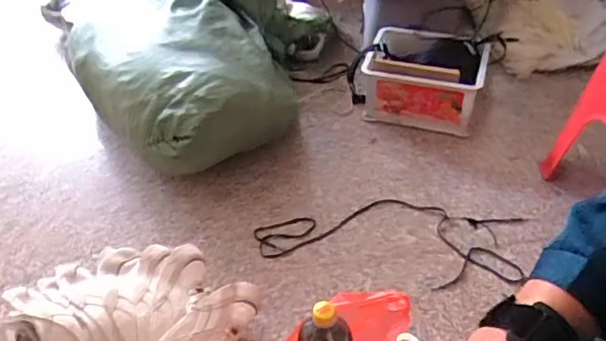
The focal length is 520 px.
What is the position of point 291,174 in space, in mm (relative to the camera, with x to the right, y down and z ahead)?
(-26, 10, 1221)

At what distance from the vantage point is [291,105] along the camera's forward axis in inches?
47.43

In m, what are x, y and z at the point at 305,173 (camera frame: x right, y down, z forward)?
(0.006, 0.008, 1.224)

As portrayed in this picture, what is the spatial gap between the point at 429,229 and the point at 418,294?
0.561 ft

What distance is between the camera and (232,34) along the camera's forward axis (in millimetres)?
1257

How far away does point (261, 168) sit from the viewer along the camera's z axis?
1.249 m

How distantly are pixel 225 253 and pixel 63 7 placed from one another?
1102 millimetres

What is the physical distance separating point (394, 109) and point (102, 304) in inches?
31.78

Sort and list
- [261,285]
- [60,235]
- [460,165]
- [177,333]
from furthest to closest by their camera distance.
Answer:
[460,165], [60,235], [261,285], [177,333]

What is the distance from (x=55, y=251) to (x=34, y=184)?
0.785ft

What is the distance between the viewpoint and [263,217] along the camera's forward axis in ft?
3.701

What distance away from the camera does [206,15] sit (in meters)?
1.234

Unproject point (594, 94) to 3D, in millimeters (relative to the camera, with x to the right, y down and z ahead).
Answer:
(564, -148, 1006)

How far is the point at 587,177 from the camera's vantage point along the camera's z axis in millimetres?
1139

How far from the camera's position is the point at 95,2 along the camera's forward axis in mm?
1572

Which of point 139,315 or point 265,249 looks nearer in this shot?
point 139,315

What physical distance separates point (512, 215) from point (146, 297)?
763 mm

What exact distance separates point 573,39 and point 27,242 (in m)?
1.560

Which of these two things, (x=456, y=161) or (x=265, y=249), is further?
(x=456, y=161)

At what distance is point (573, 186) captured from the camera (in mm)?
1145

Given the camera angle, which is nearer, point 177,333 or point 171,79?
point 177,333

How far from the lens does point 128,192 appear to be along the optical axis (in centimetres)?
120.4

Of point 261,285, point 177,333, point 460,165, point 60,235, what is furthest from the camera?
point 460,165
